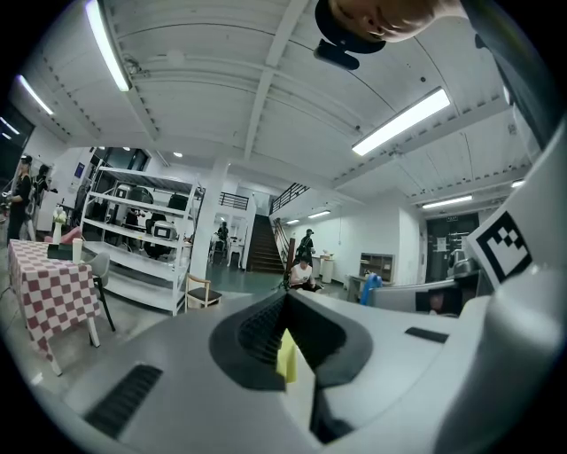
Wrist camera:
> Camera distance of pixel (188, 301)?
roughly 161 centimeters
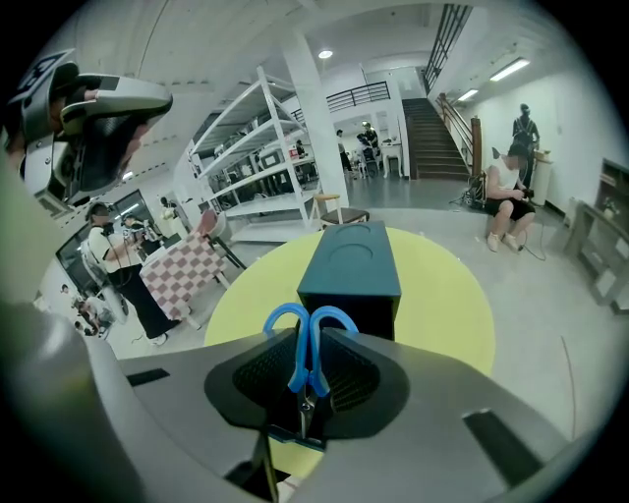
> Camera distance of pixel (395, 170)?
roughly 330 centimeters
